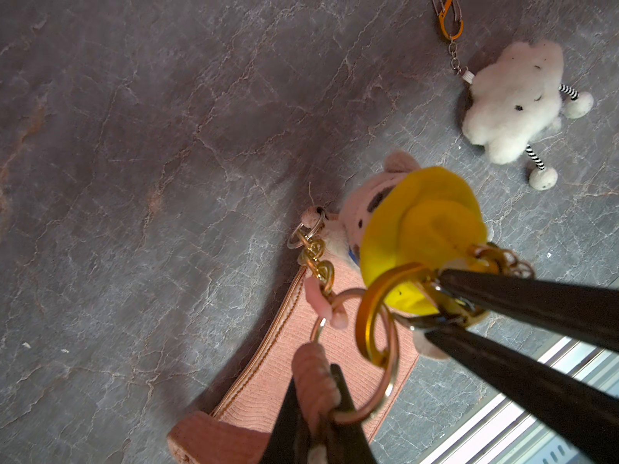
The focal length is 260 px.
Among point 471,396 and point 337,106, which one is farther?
point 471,396

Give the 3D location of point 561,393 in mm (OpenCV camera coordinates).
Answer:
(48, 29, 48)

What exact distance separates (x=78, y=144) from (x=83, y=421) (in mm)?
225

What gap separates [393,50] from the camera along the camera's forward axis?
0.225 m

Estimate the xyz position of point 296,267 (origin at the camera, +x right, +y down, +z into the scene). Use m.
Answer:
(-0.011, 0.031, 0.240)

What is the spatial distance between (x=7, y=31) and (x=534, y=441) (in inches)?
23.87

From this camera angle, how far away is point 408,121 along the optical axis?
23.4 centimetres

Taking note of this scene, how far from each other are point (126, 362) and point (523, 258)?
0.393 metres

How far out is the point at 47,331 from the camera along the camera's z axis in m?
0.226

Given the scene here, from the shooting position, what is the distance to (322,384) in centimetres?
7.3

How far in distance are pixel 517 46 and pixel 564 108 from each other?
0.270 ft

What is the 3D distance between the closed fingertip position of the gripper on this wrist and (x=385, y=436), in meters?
0.245

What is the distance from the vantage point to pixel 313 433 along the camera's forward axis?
0.066 meters

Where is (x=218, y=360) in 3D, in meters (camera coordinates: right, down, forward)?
(-0.084, 0.111, 0.245)

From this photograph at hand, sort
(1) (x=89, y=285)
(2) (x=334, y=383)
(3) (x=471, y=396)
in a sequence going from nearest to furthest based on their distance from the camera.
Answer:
(2) (x=334, y=383)
(1) (x=89, y=285)
(3) (x=471, y=396)

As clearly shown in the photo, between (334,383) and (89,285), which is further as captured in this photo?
(89,285)

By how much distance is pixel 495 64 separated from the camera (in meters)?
0.214

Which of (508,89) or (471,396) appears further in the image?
(471,396)

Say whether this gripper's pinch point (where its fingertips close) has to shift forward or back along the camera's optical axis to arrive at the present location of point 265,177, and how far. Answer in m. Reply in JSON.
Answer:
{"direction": "forward", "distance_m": 0.132}

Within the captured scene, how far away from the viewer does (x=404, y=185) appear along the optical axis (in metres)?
0.100

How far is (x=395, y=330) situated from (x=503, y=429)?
0.340 m

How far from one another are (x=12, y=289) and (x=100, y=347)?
0.260 ft

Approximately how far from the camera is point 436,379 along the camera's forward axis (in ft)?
0.886

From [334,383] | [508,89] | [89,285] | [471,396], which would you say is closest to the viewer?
[334,383]

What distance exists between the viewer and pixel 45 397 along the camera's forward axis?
0.764 ft

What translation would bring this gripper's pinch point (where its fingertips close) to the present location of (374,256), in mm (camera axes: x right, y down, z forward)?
(22, -41, 5)

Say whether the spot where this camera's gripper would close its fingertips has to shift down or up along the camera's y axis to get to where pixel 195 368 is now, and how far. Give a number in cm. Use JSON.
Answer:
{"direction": "down", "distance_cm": 6.7}
